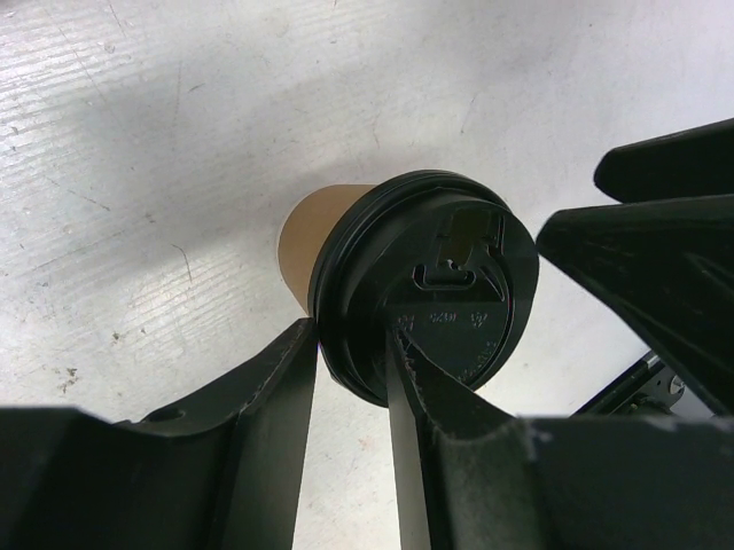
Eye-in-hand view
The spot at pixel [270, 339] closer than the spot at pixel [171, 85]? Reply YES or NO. NO
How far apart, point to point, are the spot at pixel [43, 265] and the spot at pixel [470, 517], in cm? 20.3 centimetres
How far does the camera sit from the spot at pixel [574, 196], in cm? 32.6 centimetres
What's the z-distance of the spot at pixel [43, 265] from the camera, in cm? 18.3 centimetres
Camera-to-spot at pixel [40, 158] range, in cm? 17.2 centimetres
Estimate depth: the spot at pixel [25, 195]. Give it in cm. 17.3 centimetres
